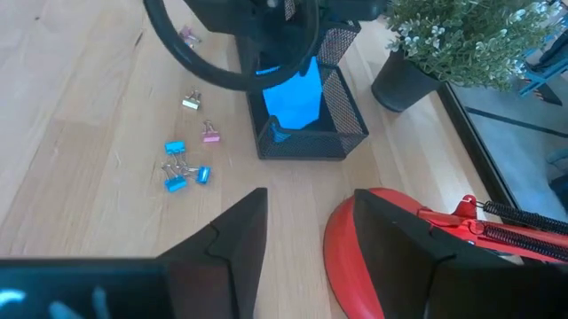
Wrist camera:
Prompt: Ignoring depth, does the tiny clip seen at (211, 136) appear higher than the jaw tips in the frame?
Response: yes

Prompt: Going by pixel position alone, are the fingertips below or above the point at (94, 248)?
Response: above

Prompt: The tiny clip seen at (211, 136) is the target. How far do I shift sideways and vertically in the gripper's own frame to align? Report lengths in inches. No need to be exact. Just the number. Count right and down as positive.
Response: (-3, 1)

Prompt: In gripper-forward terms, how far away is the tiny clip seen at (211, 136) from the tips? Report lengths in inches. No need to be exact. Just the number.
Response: 7

